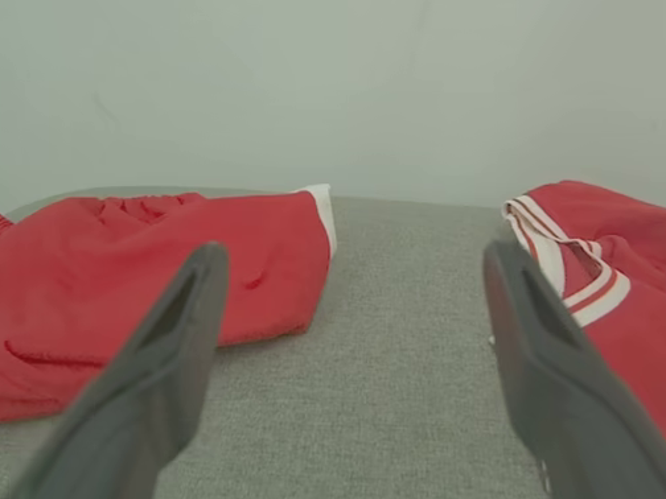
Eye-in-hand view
estimated 3D distance, the surface at <168, 368> to the surface at <498, 122> (mm) = 598
spatial distance the surface at <357, 141> to the surface at <48, 383> (mm) = 445
camera-to-surface at <48, 383> distance (mm) = 268
